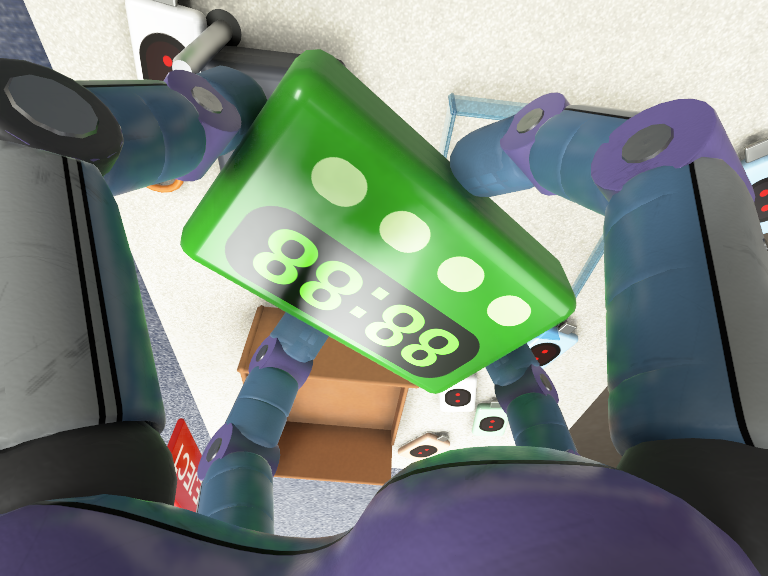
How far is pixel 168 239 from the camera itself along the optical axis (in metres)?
0.458

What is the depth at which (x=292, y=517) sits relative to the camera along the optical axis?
3.750ft

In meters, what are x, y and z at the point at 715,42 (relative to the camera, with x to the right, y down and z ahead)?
(0.234, -0.173, 0.305)

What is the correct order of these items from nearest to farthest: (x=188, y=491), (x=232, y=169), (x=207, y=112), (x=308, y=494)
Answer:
1. (x=207, y=112)
2. (x=232, y=169)
3. (x=188, y=491)
4. (x=308, y=494)

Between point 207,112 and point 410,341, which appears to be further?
point 410,341

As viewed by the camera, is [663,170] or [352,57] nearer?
[663,170]

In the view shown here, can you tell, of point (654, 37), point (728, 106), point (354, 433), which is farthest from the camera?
point (354, 433)

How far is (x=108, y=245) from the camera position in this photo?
0.066 m

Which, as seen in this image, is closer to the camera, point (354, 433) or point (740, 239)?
point (740, 239)

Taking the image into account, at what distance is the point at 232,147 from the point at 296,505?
112.6 cm

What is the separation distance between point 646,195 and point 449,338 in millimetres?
105

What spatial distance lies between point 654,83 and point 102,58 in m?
0.419

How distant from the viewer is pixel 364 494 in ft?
3.273

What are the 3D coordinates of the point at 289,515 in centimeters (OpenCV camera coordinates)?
(-24.7, 59.6, 113.2)

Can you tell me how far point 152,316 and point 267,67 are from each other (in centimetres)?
39.3

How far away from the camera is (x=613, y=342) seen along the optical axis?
67mm

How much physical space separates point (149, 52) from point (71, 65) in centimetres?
7.6

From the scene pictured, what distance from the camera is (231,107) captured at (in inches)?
4.54

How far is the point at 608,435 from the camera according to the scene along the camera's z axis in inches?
90.41

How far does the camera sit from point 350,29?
0.309 meters

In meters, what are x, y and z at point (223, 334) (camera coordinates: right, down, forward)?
(-0.212, 0.062, 0.572)

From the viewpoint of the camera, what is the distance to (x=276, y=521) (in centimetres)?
117.4

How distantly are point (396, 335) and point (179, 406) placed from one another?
0.690 metres
